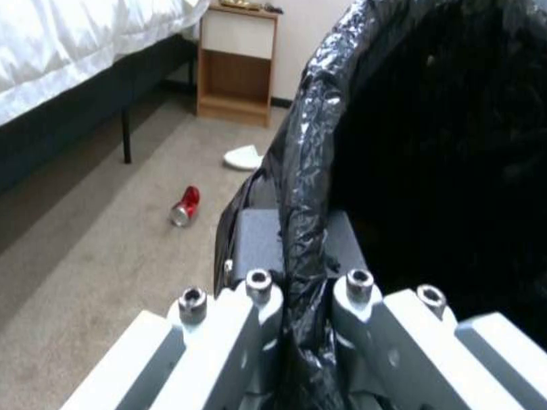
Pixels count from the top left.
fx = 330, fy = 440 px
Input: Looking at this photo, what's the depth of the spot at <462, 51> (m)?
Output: I'd estimate 0.162 m.
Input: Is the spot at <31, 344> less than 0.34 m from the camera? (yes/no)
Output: No.
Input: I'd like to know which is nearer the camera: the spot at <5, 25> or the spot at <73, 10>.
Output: The spot at <5, 25> is closer to the camera.
